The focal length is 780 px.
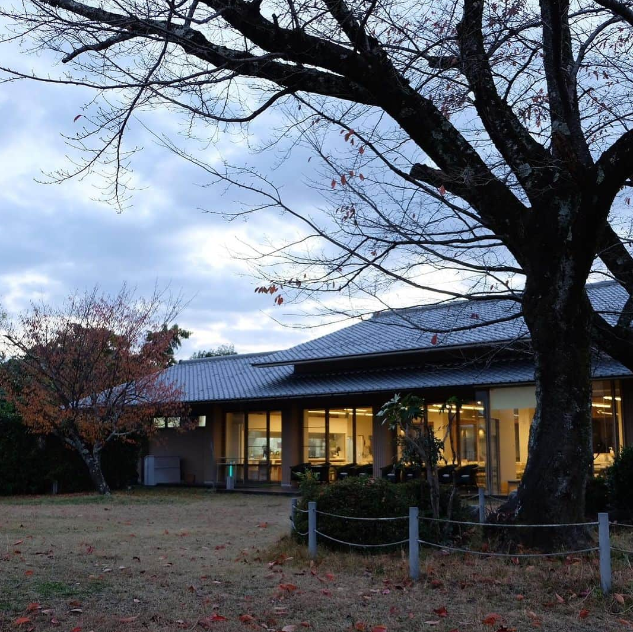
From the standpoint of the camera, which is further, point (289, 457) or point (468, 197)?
point (289, 457)

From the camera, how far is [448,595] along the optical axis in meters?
7.01

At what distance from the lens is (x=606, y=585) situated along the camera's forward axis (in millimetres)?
6656

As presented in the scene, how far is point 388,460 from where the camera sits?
2233cm

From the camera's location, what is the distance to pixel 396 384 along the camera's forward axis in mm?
21043

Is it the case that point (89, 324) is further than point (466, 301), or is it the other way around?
point (89, 324)

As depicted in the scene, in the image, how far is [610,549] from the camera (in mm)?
6777

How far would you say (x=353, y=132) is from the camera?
9280mm

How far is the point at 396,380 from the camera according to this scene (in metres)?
21.5

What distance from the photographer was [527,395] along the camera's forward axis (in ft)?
61.1

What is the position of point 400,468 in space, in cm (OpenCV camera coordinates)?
(208, 377, 1917)

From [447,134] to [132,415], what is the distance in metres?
15.6

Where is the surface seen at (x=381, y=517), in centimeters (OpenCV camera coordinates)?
(80, 249, 961)

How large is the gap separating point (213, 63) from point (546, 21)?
3.79 metres

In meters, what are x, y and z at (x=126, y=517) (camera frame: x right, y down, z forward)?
(-3.94, 4.18, 16.12)

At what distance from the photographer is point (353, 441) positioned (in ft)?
79.6

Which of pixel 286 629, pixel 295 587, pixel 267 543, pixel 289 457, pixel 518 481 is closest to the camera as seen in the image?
pixel 286 629

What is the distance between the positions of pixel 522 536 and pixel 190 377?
22.1 m

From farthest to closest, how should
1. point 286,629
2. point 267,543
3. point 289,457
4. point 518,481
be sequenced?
point 289,457, point 518,481, point 267,543, point 286,629

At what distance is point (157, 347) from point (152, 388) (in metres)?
1.32

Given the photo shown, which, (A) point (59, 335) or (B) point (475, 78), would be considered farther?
(A) point (59, 335)

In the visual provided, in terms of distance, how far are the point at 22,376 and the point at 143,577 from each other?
785 inches

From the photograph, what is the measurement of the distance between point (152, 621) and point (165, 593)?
1.06 metres
